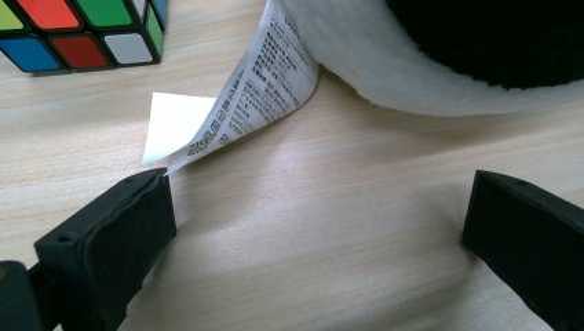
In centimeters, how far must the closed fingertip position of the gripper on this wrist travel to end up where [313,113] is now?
2.8

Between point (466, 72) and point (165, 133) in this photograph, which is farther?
point (165, 133)

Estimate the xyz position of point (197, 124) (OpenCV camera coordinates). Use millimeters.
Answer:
(-36, -16, 115)

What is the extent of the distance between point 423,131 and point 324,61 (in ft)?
0.155

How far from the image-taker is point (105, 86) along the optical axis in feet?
0.409

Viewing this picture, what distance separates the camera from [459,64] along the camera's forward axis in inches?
2.68

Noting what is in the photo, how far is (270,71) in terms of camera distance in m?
0.098

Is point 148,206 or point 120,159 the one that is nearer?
point 148,206

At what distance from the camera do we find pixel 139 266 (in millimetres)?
69

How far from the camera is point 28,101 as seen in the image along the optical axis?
0.121m

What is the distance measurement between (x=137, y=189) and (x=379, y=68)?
0.069m

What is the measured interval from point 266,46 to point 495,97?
0.065m

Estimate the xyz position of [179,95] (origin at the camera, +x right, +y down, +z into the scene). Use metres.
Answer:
(-0.046, -0.029, 0.122)

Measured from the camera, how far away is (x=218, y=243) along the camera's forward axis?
94 millimetres

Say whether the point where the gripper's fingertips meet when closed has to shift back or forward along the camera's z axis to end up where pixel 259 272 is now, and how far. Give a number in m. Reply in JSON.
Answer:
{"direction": "back", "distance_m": 0.023}

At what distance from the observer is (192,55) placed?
13.3 centimetres

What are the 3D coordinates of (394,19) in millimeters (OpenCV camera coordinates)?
(23, -33, 68)

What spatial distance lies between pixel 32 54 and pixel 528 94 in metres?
0.169

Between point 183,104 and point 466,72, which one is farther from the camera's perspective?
point 183,104

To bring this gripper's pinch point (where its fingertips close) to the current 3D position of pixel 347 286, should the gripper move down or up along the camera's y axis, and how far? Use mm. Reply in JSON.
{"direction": "down", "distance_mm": 28}

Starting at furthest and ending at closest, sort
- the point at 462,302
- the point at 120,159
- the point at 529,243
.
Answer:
1. the point at 120,159
2. the point at 462,302
3. the point at 529,243

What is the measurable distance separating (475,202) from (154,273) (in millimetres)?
95

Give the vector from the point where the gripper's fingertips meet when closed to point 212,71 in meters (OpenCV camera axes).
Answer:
(-0.044, -0.048, 0.015)

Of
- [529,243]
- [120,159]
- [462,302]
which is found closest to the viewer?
[529,243]

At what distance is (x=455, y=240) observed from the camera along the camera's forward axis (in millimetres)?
94

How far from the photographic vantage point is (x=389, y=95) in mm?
87

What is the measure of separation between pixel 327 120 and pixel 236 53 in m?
0.054
